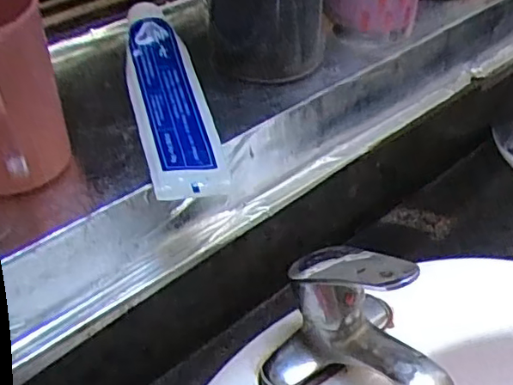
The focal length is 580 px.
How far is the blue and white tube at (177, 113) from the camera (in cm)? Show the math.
Edge pixels: (144, 2), (195, 197)
True size ≈ 15.1 cm
Size in the image = √((195 - 144)² + (197 - 2)²) = 202 px
Distance from the camera = focal length × true size / size in the image = 580 × 15.1 / 202 = 43.4 cm
